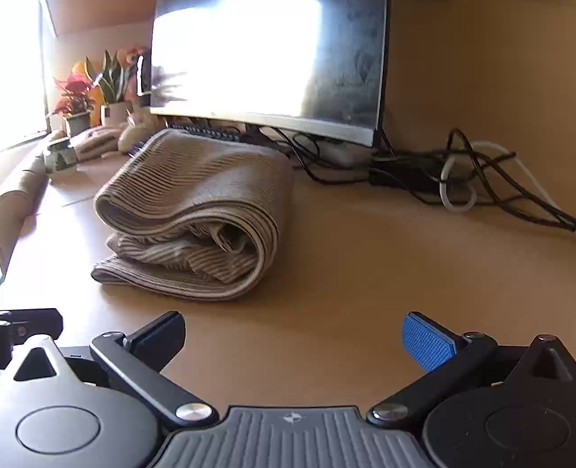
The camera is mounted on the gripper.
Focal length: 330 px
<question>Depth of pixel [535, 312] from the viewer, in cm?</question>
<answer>I'd say 19.8 cm.</answer>
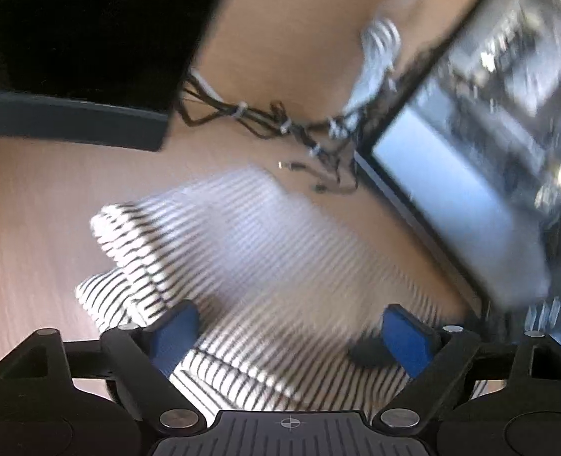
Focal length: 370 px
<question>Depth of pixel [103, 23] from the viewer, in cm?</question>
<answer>I'd say 11.6 cm.</answer>
